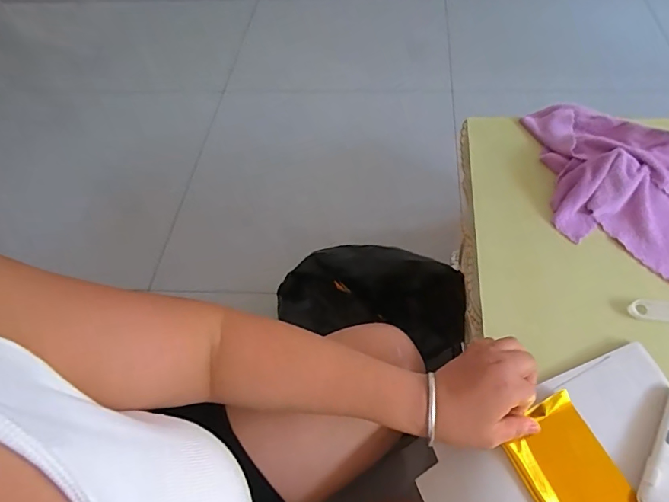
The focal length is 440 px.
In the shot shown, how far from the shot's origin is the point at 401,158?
5.141 feet

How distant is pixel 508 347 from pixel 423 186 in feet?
4.188

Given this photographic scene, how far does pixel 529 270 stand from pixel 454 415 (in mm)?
223

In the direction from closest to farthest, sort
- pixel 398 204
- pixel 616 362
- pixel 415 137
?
1. pixel 616 362
2. pixel 415 137
3. pixel 398 204

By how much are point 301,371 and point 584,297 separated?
1.105ft

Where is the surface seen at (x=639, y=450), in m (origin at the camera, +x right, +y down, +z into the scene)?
(0.284, 0.185, 0.380)

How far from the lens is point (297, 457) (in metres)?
0.485

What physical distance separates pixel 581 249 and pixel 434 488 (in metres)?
0.336

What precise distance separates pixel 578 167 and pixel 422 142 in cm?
100.1

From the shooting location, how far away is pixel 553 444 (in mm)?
406

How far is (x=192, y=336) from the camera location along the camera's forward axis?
37.4 cm

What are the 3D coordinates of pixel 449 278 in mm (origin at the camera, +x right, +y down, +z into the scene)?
(227, 54, 845)

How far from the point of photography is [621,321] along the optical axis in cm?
46.2

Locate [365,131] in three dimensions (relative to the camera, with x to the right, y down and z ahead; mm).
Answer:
(115, -414, 1536)

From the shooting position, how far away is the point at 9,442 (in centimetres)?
22.4

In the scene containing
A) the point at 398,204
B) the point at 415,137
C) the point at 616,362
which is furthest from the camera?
the point at 398,204

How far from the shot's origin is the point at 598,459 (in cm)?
38.9

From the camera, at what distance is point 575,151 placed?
57.4 centimetres

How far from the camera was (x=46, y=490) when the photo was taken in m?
0.227

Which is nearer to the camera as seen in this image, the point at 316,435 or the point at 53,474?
the point at 53,474

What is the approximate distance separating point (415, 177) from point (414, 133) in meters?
0.174

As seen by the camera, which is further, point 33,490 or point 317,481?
point 317,481

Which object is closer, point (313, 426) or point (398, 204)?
point (313, 426)
